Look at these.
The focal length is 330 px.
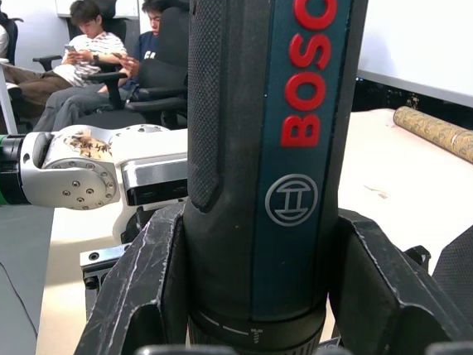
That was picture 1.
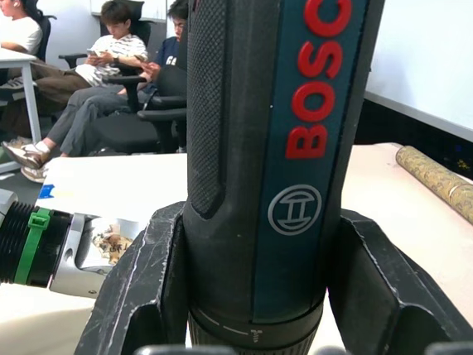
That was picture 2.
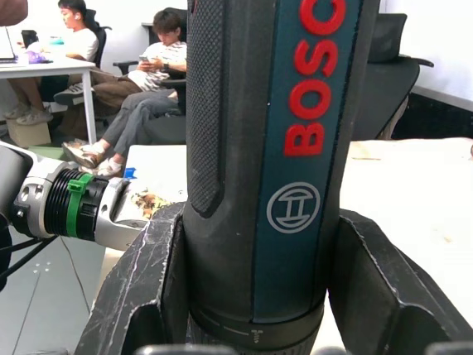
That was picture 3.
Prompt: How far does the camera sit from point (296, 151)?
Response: 6 centimeters

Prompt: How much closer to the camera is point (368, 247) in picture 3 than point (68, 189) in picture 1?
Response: 18 centimeters

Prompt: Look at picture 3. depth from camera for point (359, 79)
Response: 6 centimeters

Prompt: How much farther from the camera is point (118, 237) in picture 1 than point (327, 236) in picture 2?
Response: 15 centimeters

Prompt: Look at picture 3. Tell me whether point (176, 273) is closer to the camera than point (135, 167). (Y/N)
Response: Y

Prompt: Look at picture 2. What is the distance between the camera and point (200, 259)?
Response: 7 centimeters

